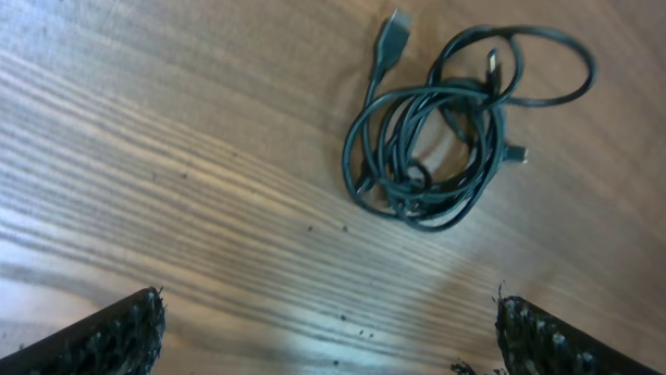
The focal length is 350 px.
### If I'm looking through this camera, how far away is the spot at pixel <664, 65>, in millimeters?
381 millimeters

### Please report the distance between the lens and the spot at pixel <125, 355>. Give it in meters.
0.082 meters

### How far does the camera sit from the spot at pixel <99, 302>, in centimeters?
23.0 centimeters

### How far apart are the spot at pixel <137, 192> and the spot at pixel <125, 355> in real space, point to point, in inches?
6.4 inches

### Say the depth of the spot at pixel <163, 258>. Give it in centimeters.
23.8 centimeters

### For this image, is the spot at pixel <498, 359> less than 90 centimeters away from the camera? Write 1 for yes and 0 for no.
1

